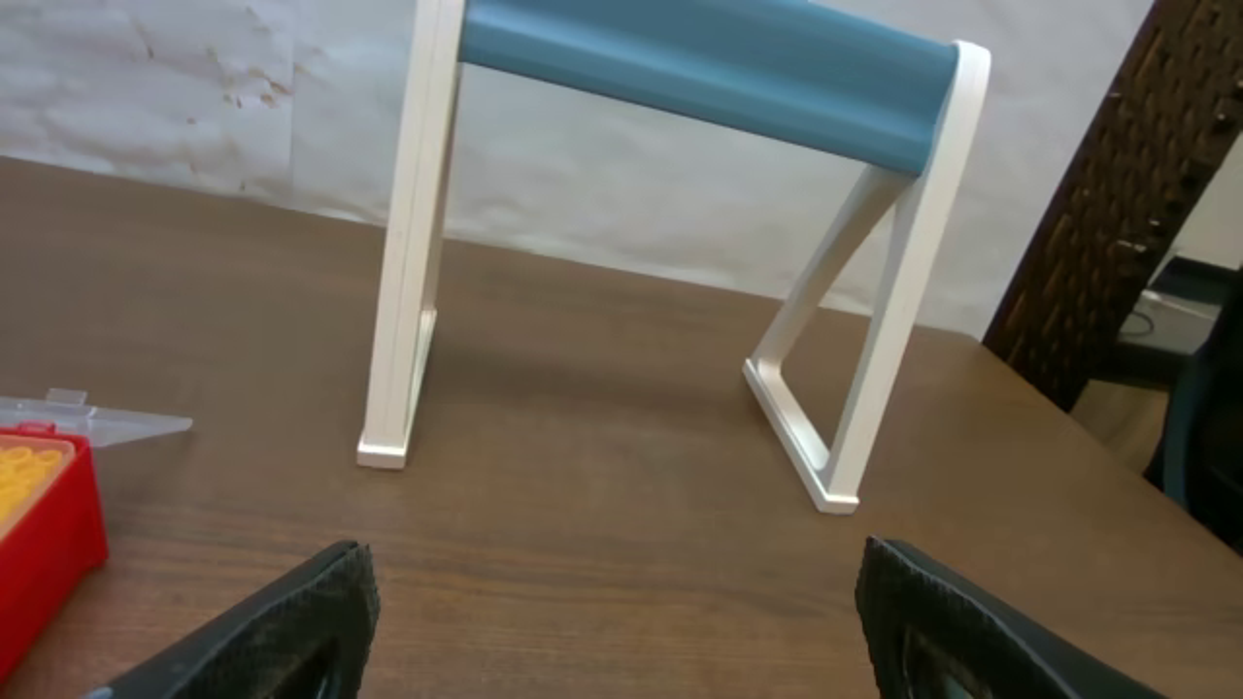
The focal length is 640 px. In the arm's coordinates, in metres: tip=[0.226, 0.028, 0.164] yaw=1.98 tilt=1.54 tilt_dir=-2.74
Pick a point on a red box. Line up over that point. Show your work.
Red box: pixel (53, 540)
Where the gripper would land: below the image
Error right in the image ≈ -0.178 m
Error up in the image ≈ 0.090 m
Image right, in the arm's axes = (cos(yaw), sin(yaw)) = (cos(1.98), sin(1.98)) = (-0.398, 0.917)
Image up, in the arm's axes = (-sin(yaw), cos(yaw)) = (-0.917, -0.398)
Move = error right × image right + error up × image up = -0.178 × (-0.398, 0.917) + 0.090 × (-0.917, -0.398) = (-0.012, -0.199) m
Target = tip + move = (0.226, 0.028) + (-0.012, -0.199) = (0.214, -0.171) m
Distance to move = √((-0.012)² + (-0.199)²) = 0.199 m
Lined up before the move (within 0.02 m)? 0.199 ≥ 0.02, so no
